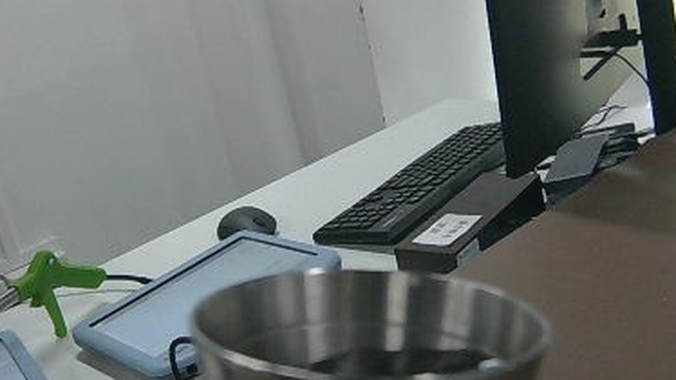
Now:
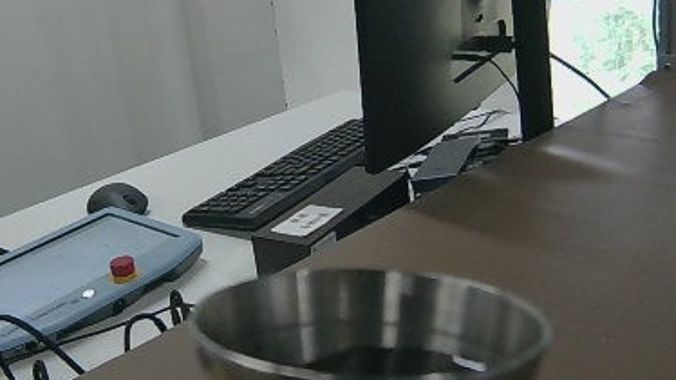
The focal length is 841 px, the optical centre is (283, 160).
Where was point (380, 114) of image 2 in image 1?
[518, 118]
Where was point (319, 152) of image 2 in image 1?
[440, 162]
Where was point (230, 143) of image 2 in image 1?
[345, 160]
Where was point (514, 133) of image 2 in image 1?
[641, 126]
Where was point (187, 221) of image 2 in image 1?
[319, 239]
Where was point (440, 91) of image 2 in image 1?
[570, 89]
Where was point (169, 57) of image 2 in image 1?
[264, 81]
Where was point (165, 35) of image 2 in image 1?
[259, 60]
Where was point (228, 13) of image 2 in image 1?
[320, 33]
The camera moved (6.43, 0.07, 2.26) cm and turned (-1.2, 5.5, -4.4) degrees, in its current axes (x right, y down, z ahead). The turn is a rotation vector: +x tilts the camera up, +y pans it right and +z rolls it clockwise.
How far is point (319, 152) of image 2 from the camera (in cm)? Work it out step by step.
Same point in image 1: (440, 162)
Lens distortion: small
Corrected for the turn = (440, 162) rotated by (1.2, -5.5, 4.4) degrees = (358, 153)
Shift in x = 358 − 319 = 39 px
Pixels from centre = 358 − 283 = 75 px
Depth = (focal length × move right − pixels from centre × move ahead) / shift = (841 × 6.43 − 75 × 2.26) / 39 = (5407.63 − 169.5) / 39 = 5238.13 / 39 = 134.3 cm
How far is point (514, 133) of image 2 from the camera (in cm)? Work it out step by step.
Same point in image 1: (641, 126)
Lens distortion: small
Corrected for the turn = (641, 126) rotated by (1.2, -5.5, 4.4) degrees = (552, 133)
Shift in x = 552 − 514 = 38 px
Pixels from centre = 552 − 283 = 269 px
Depth = (focal length × move right − pixels from centre × move ahead) / shift = (841 × 6.43 − 269 × 2.26) / 38 = (5407.63 − 607.94) / 38 = 4799.69 / 38 = 126.3 cm
